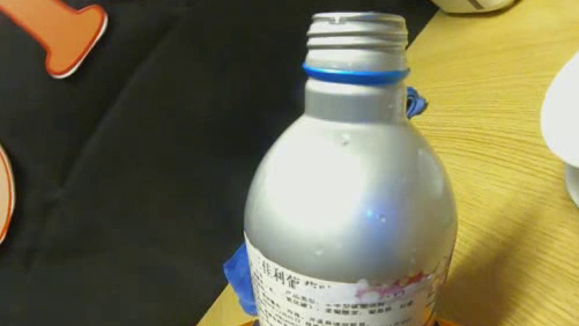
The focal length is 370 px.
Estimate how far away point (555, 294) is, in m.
0.131
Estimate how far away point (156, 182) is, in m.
0.457
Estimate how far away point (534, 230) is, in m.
0.164
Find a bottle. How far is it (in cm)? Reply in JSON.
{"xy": [351, 234], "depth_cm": 7.6}
